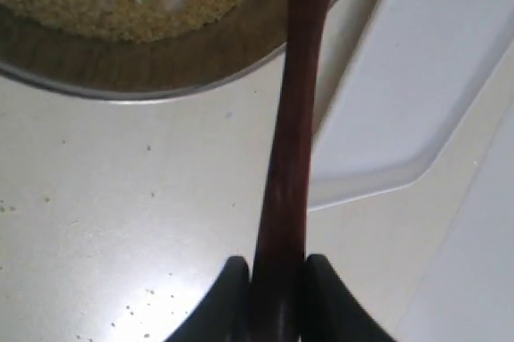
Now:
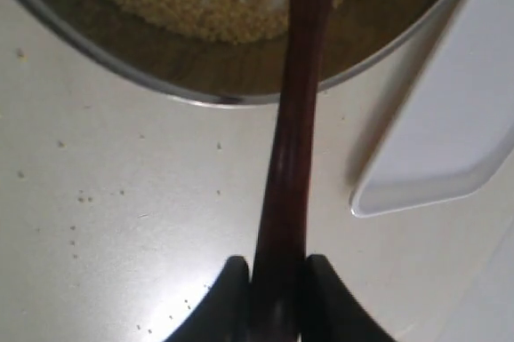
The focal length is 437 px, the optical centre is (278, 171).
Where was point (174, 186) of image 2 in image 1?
[104, 190]
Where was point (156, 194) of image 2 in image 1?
[85, 199]
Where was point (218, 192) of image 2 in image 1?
[152, 194]
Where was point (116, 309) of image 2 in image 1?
[54, 320]
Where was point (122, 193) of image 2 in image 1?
[47, 200]
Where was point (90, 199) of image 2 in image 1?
[12, 208]
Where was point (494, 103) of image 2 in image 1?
[423, 97]
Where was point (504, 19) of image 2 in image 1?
[423, 17]
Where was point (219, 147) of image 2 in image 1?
[149, 148]
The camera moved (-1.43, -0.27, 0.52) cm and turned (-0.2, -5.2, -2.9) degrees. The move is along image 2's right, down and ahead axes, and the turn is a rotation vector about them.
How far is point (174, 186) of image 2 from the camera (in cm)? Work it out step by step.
Same point in image 1: (104, 190)
Lens distortion: small
Without the rotation = (104, 190) rotated by (0.2, 5.2, 2.9) degrees = (148, 180)
Parallax in x = 148 − 174 = -26 px
Pixels from centre = 148 − 278 = -130 px
Depth = (focal length × move right − pixels from centre × move ahead) / parallax = (437 × (-1.43) − (-130) × 0.52) / (-26) = (-624.91 − (-67.6)) / (-26) = -557.31 / (-26) = 21.4 cm
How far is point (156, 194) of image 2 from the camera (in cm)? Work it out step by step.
Same point in image 1: (85, 199)
Lens distortion: small
Without the rotation = (85, 199) rotated by (0.2, 5.2, 2.9) degrees = (130, 188)
Parallax in x = 130 − 156 = -26 px
Pixels from centre = 130 − 278 = -148 px
Depth = (focal length × move right − pixels from centre × move ahead) / parallax = (437 × (-1.43) − (-148) × 0.52) / (-26) = (-624.91 − (-76.96)) / (-26) = -547.95 / (-26) = 21.1 cm
